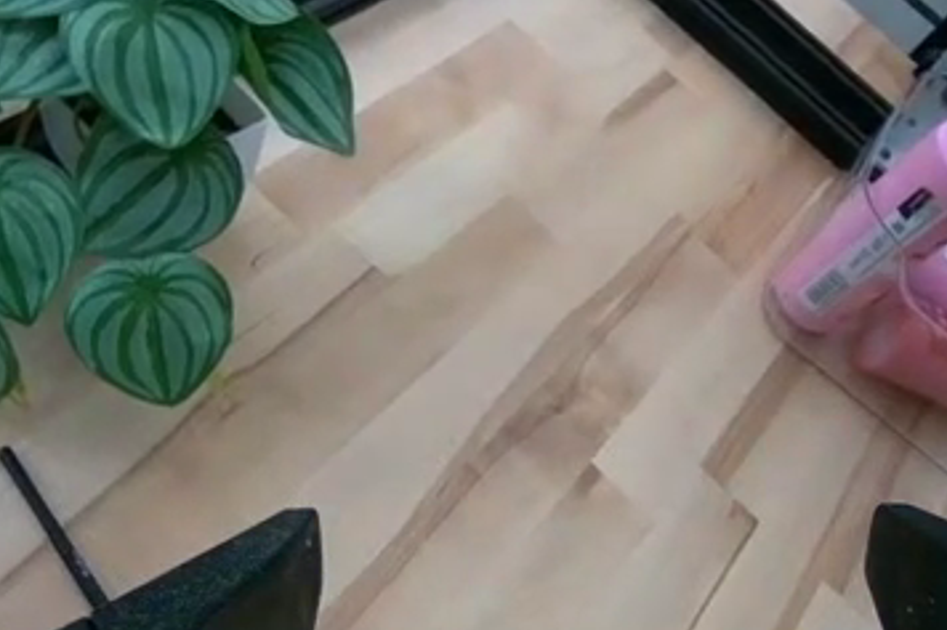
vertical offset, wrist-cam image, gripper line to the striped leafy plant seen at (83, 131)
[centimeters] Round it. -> Target offset 4 centimeters up.
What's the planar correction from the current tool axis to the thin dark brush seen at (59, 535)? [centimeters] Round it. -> It's 18 centimeters left and 11 centimeters down in the gripper's frame.
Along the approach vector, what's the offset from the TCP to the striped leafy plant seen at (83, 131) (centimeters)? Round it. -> 24 centimeters forward.
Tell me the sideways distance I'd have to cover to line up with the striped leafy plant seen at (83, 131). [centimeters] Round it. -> Roughly 17 centimeters left.
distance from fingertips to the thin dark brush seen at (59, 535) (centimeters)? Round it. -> The gap is 28 centimeters.
